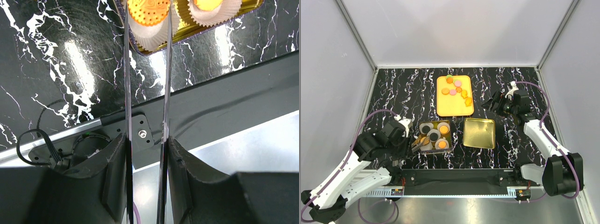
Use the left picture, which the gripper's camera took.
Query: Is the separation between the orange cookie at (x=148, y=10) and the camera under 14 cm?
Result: No.
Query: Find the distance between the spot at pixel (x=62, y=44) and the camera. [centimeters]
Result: 25 cm.
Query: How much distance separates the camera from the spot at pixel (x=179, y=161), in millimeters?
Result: 91 mm.
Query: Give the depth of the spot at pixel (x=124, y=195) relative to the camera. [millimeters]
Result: 124 mm.
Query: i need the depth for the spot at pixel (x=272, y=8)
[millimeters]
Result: 281 mm.
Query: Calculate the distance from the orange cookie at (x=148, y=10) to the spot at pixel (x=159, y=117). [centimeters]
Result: 17 cm.
